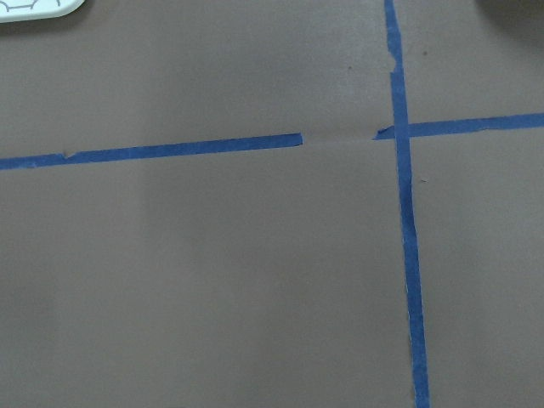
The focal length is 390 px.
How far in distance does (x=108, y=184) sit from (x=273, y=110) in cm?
14.4

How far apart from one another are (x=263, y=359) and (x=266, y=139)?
0.162m

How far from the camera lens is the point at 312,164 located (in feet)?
0.964

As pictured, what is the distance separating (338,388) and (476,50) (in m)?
0.262

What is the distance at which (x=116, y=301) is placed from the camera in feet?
0.996

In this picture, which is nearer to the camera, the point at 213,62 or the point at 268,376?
the point at 268,376

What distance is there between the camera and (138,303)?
30.1 cm

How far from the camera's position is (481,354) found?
26.4cm

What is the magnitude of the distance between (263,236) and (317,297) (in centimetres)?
5.9

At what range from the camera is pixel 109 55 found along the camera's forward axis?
1.074ft

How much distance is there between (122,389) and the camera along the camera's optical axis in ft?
0.970

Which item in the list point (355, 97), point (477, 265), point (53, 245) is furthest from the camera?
point (53, 245)

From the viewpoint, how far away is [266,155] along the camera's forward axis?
299mm

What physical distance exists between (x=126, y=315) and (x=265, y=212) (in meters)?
0.133

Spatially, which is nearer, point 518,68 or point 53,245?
point 518,68

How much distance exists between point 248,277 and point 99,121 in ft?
0.580

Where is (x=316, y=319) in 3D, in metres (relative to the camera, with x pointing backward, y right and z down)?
(-0.282, 0.031, 0.083)

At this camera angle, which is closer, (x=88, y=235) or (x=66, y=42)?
(x=88, y=235)

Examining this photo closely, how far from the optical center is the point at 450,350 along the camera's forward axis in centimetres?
26.7

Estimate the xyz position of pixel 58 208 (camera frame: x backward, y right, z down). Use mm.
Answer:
(-319, -174, 5)

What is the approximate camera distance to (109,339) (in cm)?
30.1

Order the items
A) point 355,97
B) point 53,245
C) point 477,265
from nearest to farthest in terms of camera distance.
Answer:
1. point 477,265
2. point 355,97
3. point 53,245

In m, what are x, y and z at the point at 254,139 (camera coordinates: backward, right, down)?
(-0.302, -0.014, -0.048)
